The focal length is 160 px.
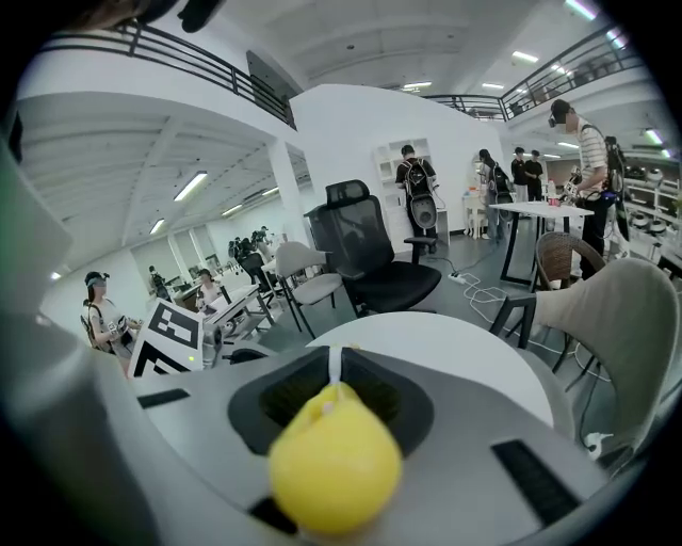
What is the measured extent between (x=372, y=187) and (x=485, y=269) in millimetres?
2157

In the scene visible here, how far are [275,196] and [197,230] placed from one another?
326.4cm

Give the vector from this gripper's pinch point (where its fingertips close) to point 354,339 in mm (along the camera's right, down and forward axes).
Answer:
(41, 111, 250)

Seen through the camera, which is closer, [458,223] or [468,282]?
[468,282]

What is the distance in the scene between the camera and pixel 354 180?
1.106 metres

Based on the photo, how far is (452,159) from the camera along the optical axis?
83.93 inches

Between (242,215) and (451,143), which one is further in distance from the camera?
(242,215)

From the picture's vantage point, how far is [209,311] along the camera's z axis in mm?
1191

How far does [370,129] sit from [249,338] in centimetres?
359.0

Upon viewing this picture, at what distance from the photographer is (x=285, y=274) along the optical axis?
1250mm

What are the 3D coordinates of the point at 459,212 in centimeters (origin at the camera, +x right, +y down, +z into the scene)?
(221.5, -104.3, 248.5)

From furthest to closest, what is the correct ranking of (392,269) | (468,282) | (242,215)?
(242,215), (468,282), (392,269)

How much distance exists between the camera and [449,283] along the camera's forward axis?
146.0 cm

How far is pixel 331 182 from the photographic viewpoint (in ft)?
9.275

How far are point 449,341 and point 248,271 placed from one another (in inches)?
110.07

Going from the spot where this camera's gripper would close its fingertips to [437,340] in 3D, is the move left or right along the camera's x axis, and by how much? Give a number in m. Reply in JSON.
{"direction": "right", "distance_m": 0.207}

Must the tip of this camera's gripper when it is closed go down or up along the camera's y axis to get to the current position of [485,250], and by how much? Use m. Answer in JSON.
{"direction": "up", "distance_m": 0.327}

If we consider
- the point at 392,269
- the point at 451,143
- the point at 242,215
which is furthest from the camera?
the point at 242,215

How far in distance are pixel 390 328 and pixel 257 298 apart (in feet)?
5.053

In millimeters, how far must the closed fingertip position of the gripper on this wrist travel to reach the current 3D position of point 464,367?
277

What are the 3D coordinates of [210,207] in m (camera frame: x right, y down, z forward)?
(-4.440, -2.128, 4.477)

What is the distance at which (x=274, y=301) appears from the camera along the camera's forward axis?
2.636m

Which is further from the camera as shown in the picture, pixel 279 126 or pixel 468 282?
pixel 279 126

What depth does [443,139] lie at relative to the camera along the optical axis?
2.021m

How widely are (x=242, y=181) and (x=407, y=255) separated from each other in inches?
178.46

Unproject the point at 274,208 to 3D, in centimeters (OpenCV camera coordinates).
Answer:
(-216.5, -201.9, 496.2)

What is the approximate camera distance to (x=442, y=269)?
174.1cm
